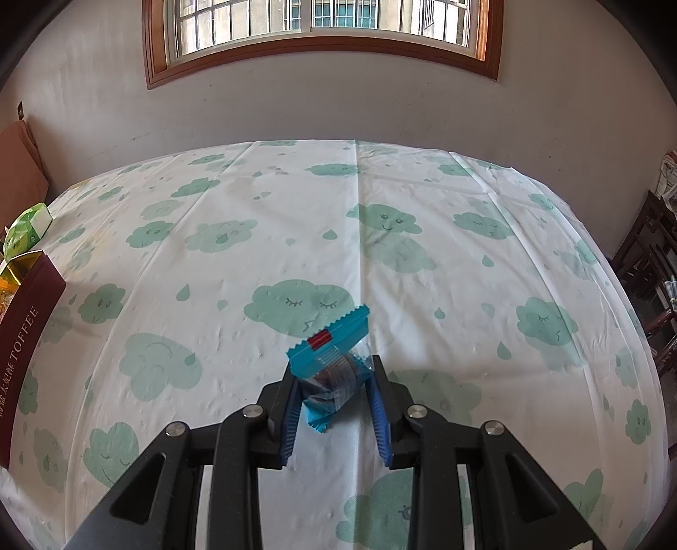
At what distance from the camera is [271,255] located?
0.191 meters

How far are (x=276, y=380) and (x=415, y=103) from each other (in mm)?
1081

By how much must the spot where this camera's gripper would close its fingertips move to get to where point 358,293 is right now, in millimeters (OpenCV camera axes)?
(15, -36, 39)

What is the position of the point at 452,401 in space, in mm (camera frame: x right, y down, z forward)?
(63, 58, 119)

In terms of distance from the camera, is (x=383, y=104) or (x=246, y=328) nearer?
(x=246, y=328)

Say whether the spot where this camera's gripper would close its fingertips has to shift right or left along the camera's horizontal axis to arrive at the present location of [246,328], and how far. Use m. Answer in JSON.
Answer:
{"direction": "left", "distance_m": 0.053}

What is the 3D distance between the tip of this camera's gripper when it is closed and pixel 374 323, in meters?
0.038

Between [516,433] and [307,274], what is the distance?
0.169 m

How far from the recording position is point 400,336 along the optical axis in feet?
0.482

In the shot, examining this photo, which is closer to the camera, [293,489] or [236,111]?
[293,489]

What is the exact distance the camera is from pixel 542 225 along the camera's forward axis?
24.5 cm

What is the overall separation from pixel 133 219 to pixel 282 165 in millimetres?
207

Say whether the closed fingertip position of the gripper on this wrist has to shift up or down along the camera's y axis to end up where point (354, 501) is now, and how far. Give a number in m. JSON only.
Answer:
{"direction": "down", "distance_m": 0.057}

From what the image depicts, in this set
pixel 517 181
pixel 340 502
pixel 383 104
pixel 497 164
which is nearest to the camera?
pixel 340 502

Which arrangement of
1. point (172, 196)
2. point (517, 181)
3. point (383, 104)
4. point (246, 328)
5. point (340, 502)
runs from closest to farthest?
point (340, 502)
point (246, 328)
point (172, 196)
point (517, 181)
point (383, 104)

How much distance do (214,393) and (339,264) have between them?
0.390 ft

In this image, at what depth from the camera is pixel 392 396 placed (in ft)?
0.273

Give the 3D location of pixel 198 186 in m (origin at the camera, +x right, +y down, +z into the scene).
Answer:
(-0.172, -0.135, 0.281)

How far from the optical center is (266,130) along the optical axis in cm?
92.3

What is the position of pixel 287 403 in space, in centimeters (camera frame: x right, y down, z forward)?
(-1.5, 3.7, 8.0)

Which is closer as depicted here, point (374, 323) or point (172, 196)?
point (374, 323)

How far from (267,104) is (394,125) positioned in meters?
0.524

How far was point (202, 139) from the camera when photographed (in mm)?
947

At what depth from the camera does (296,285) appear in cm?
17.2

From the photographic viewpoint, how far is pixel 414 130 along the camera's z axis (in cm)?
86.9

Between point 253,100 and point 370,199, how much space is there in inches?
38.41

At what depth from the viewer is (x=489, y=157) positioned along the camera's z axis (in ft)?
2.900
